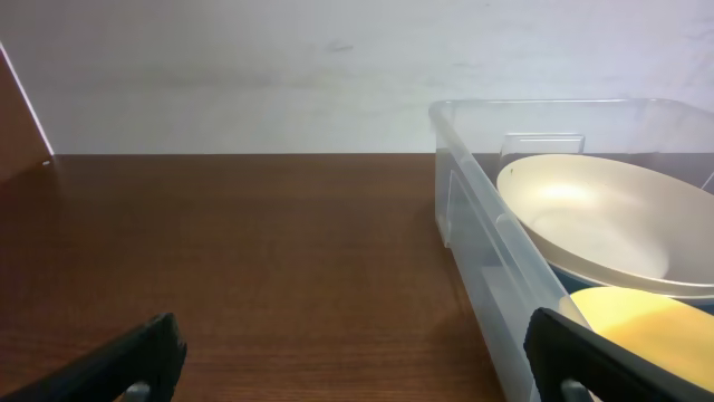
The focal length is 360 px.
remaining fingertip advance to the large bowl at (618, 221)? (in metres) 0.260 m
hmm, the large bowl at (618, 221)... left of my hand or right? right
